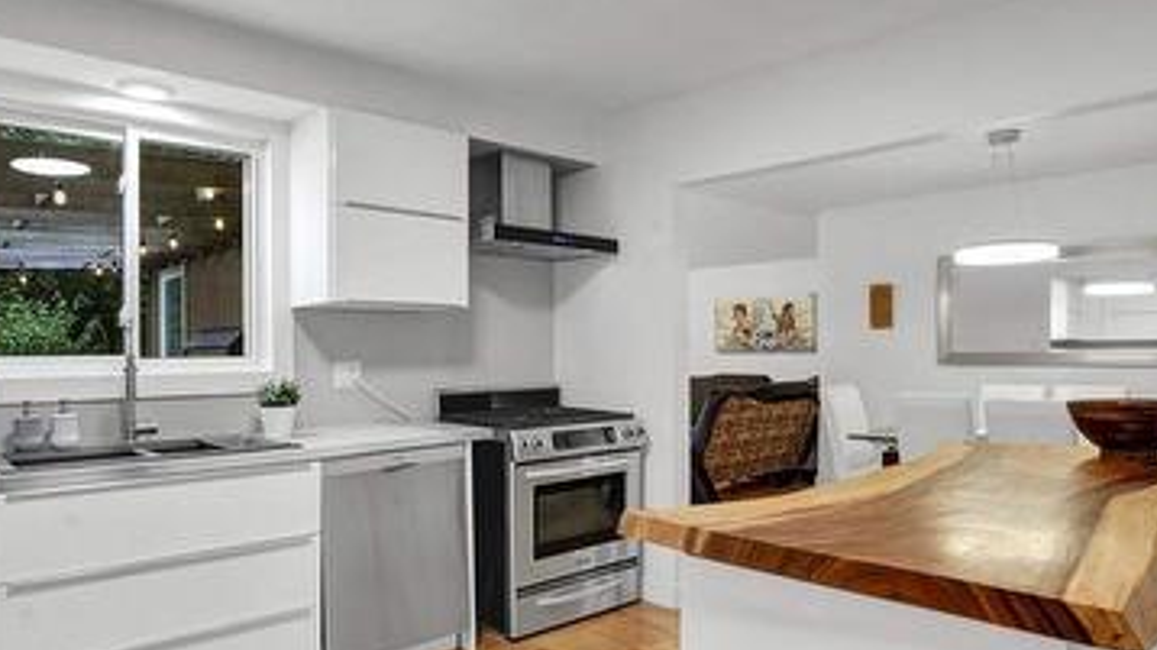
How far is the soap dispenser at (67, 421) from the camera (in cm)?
263.1
